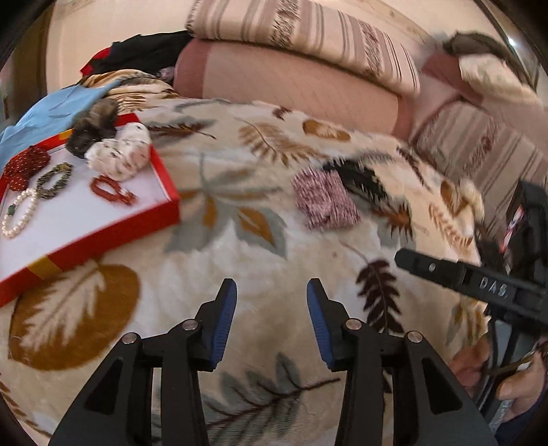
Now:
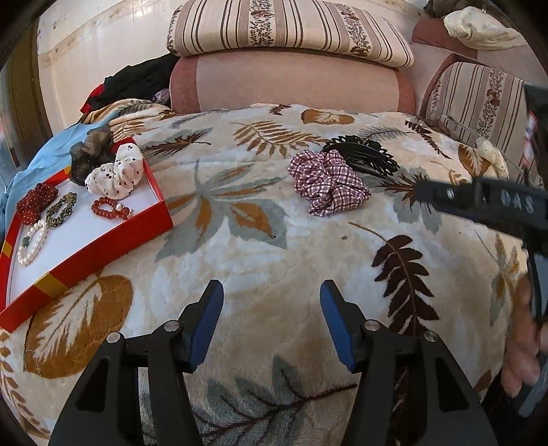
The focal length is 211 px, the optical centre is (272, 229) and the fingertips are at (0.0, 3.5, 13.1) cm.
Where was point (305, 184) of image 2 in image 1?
[306, 200]
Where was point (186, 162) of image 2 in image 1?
[191, 154]
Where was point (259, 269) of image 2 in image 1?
[263, 275]
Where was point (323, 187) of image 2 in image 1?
[322, 206]
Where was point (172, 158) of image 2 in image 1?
[177, 146]
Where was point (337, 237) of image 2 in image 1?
[329, 254]
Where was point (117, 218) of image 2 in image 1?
[119, 202]
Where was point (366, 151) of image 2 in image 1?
[362, 177]
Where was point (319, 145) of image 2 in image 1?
[318, 161]
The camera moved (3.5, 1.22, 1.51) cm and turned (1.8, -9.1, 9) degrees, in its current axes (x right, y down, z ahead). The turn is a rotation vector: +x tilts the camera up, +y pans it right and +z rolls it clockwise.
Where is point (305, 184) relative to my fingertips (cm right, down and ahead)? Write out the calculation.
Same point in image 1: (306, 200)
Lens distortion: small
With the camera's turn undone = (306, 200) rotated by (-1.8, 9.1, -9) degrees = (337, 198)
Parallax in x = 337 - 305 = 32 px
Pixels from centre = 337 - 272 = 65 px
Depth = (focal length · move right - pixels from centre · move ahead) / parallax = (211 · 3.5 - 65 · 1.51) / 32 = (738.5 - 98.15) / 32 = 640.35 / 32 = 20.0 cm
Right of the camera ≈ 3.2 cm
Down from the camera ≈ -4.4 cm
Offset = (right, down, depth) - fingertips = (3.2, -4.4, 20.0) - (0.0, 3.5, 13.1) = (3.2, -7.9, 6.9) cm
Would the fingertips close on that exact spot? no
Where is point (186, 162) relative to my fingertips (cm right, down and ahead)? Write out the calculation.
Same point in image 1: (191, 154)
Lens distortion: large, but it mostly cancels out here
With the camera's turn undone = (191, 154) rotated by (-1.8, 9.1, -9) degrees = (219, 175)
Parallax in x = 219 - 186 = 33 px
Pixels from centre = 219 - 272 = -53 px
Depth = (focal length · move right - pixels from centre · move ahead) / parallax = (211 · 3.5 - (-53) · 1.51) / 33 = (738.5 - (-80.03)) / 33 = 818.53 / 33 = 24.8 cm
Right of the camera ≈ -11.2 cm
Down from the camera ≈ -8.7 cm
Offset = (right, down, depth) - fingertips = (-11.2, -8.7, 24.8) - (0.0, 3.5, 13.1) = (-11.2, -12.2, 11.7) cm
Would the fingertips close on that exact spot? no
